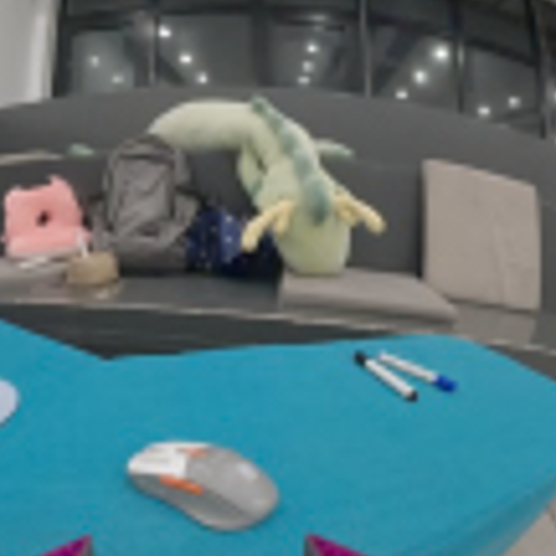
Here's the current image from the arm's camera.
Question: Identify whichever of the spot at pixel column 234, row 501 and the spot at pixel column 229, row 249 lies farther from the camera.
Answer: Between the spot at pixel column 234, row 501 and the spot at pixel column 229, row 249, the greater distance from the camera belongs to the spot at pixel column 229, row 249.

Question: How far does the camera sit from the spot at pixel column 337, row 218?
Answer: The spot at pixel column 337, row 218 has a depth from the camera of 122.2 cm.

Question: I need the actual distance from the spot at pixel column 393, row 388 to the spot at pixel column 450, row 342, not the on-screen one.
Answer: In the real scene, the spot at pixel column 393, row 388 and the spot at pixel column 450, row 342 are separated by 35.0 cm, point to point.

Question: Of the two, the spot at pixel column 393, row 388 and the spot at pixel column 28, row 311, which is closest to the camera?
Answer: Between the spot at pixel column 393, row 388 and the spot at pixel column 28, row 311, the lens is nearest to the spot at pixel column 393, row 388.

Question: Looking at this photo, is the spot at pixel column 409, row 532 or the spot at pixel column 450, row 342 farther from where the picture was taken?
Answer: Of the spot at pixel column 409, row 532 and the spot at pixel column 450, row 342, the more remote from the camera is the spot at pixel column 450, row 342.

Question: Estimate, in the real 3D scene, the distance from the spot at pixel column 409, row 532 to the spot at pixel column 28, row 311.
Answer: Straight-line distance, the spot at pixel column 409, row 532 to the spot at pixel column 28, row 311: 96.3 cm.

